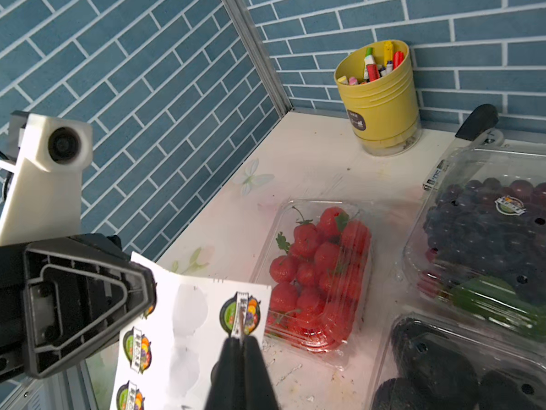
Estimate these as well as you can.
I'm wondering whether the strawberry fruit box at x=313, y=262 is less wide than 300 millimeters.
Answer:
yes
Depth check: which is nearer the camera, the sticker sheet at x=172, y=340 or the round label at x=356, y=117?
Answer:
the sticker sheet
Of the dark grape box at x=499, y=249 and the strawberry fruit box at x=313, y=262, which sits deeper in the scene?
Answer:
the strawberry fruit box
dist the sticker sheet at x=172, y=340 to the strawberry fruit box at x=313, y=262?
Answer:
approx. 13.1 inches
